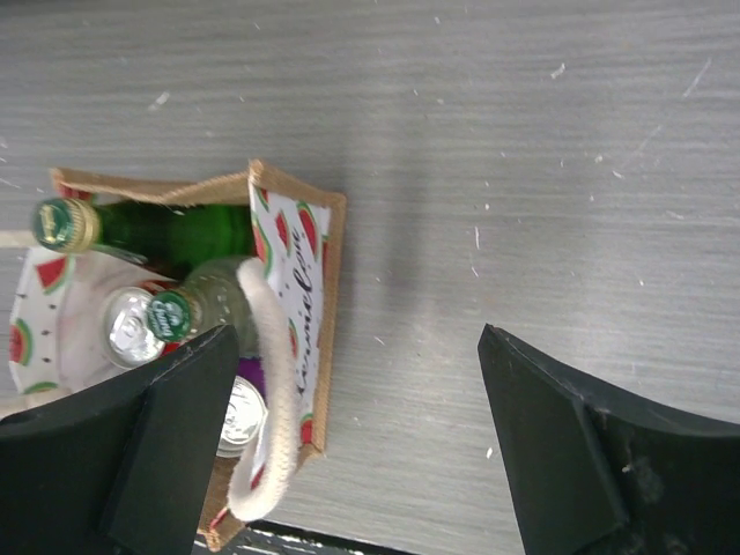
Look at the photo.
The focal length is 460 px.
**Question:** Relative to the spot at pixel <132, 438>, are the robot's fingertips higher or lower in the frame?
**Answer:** higher

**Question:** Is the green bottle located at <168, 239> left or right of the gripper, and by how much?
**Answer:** 11.6 centimeters left

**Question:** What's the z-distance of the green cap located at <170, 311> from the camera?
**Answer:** 22.8 centimeters

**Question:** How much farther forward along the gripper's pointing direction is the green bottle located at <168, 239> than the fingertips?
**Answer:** 11.3 centimeters

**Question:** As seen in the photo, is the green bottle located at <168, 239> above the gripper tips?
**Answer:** yes

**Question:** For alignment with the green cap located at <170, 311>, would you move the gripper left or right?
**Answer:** left

